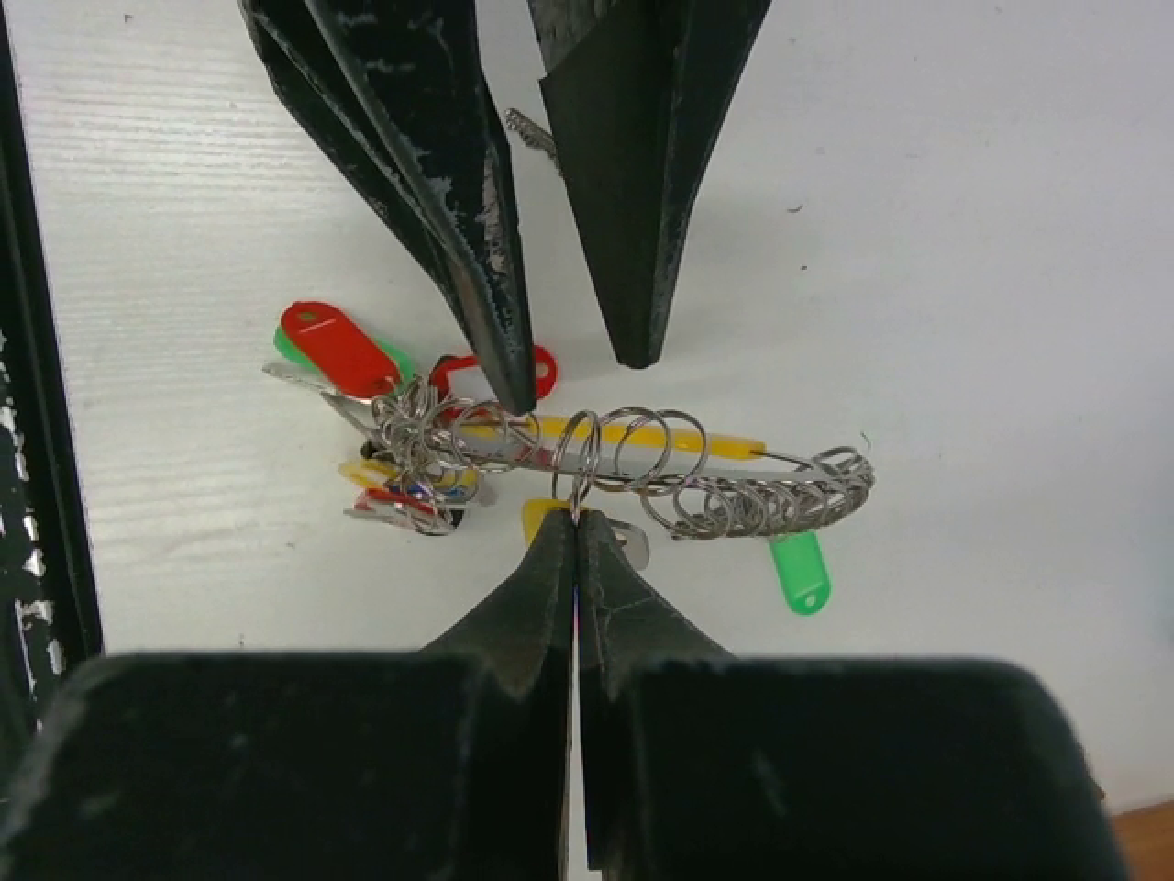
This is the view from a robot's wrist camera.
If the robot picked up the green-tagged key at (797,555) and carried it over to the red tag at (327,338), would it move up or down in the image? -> Up
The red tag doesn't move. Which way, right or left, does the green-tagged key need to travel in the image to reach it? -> Left
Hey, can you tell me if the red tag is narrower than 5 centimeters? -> Yes
